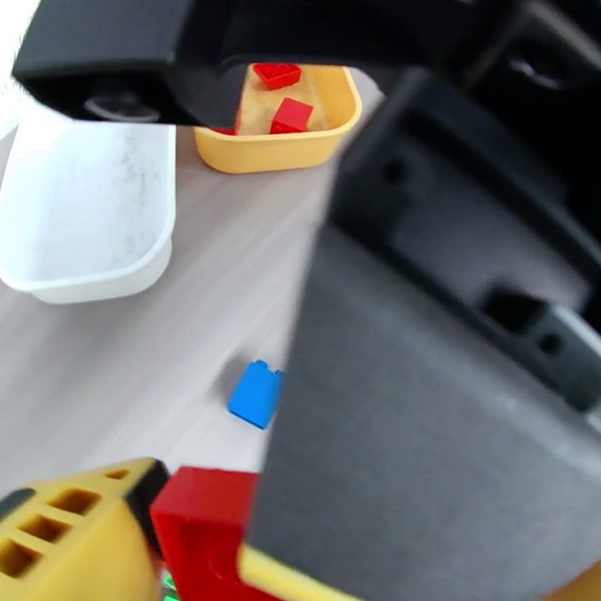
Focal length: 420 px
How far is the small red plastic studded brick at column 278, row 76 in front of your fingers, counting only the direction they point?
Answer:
approximately 42.7 cm
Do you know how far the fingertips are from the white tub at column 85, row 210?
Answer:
approximately 35.3 cm
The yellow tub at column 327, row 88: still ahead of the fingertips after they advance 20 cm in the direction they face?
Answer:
yes
